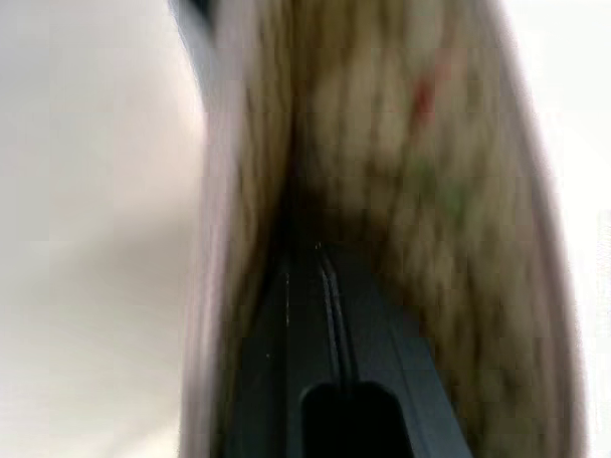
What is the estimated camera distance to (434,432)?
0.053 m

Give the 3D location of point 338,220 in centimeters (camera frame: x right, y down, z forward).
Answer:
(0.8, -0.2, 10.0)

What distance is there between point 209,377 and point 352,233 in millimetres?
49

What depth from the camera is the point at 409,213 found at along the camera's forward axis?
0.089 meters

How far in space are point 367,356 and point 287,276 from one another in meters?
0.019

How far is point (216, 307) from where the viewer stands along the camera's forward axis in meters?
0.070

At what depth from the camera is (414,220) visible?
0.088 meters

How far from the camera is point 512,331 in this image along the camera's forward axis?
3.01 inches

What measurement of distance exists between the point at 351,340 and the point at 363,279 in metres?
0.014

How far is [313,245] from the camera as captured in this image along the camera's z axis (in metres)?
0.084

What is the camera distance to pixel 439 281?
0.082 meters

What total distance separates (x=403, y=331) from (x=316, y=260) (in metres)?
0.021

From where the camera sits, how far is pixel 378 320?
67mm

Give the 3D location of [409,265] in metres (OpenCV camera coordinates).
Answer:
(0.023, 0.008, 0.087)

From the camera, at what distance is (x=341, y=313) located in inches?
2.63

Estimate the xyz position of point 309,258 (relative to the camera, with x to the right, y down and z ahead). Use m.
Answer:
(0.001, 0.006, 0.076)

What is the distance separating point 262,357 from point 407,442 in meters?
0.023

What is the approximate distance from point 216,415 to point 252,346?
0.48 inches
